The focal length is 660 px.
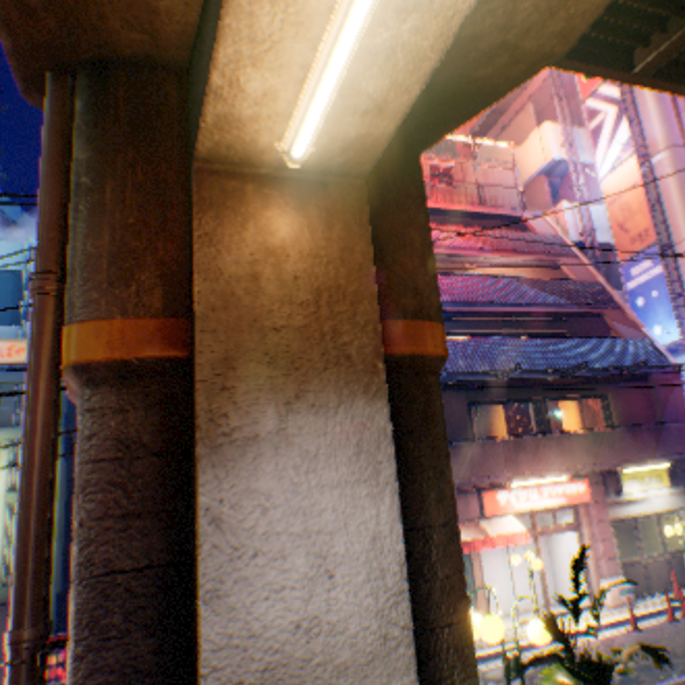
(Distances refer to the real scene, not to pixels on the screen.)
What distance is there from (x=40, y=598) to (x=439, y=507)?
304 centimetres

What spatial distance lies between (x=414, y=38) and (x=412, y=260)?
250 centimetres

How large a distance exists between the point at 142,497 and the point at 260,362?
1.28 metres

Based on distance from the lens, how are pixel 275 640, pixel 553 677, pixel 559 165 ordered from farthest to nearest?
pixel 559 165
pixel 553 677
pixel 275 640

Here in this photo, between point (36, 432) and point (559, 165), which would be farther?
point (559, 165)

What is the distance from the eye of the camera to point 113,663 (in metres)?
5.05

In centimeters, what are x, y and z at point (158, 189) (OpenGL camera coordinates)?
(-151, 133, -604)

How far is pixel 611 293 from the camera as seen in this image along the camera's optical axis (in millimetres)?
25965

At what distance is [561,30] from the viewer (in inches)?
204

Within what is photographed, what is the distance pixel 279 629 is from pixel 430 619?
1374mm

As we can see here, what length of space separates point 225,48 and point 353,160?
169 cm

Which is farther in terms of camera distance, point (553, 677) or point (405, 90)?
point (553, 677)

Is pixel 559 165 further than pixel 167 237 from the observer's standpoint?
Yes

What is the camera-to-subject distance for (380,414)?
18.5 ft

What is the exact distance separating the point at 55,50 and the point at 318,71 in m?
2.70

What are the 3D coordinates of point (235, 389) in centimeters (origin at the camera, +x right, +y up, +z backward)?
(-77, -34, -539)

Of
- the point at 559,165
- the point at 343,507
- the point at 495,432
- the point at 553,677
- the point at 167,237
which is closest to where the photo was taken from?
the point at 343,507

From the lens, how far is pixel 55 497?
6092 mm

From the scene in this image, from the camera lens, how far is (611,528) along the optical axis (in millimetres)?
21039

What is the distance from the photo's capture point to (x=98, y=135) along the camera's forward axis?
20.0ft

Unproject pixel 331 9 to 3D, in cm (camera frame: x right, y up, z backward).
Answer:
(-5, 211, -416)

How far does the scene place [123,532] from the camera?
17.4 ft

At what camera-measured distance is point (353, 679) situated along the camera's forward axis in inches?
197
